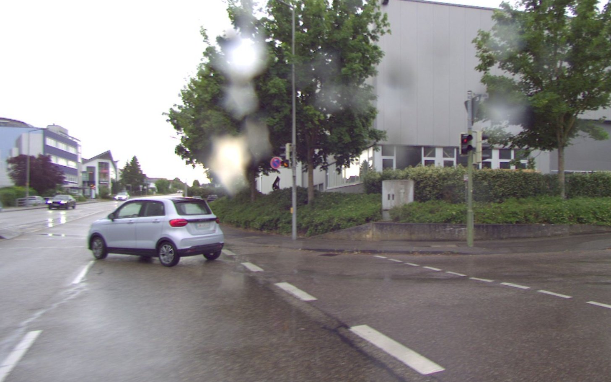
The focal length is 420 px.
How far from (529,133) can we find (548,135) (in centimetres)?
60

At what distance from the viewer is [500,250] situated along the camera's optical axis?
33.8 feet

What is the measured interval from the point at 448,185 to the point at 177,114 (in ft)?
75.2

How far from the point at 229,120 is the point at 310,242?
7118 millimetres

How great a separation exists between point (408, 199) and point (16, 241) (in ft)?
44.6

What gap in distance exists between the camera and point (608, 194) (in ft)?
46.2

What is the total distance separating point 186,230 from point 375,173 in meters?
13.1

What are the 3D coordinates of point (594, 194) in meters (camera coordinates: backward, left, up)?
(-14.65, -10.47, -0.10)

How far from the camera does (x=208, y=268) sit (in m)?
9.27

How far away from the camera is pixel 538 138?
14019mm

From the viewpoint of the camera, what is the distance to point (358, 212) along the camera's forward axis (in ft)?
46.8

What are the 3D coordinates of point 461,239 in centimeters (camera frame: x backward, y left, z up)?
(-1230, -469, -142)

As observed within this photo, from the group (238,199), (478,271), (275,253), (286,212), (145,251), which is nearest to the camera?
(478,271)

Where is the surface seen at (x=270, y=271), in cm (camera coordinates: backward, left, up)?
(-872, 72, -162)

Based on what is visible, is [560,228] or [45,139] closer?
[560,228]

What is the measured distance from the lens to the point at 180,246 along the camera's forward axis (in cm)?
938

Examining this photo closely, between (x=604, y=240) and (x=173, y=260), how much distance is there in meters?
12.5

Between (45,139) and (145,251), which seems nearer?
(145,251)

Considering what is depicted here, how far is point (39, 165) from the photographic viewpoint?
214ft

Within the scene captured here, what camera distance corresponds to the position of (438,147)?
2355 cm

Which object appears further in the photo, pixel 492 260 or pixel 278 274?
pixel 492 260

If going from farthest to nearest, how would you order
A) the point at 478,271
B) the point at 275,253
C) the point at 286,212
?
the point at 286,212
the point at 275,253
the point at 478,271

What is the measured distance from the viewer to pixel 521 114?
13.1 metres
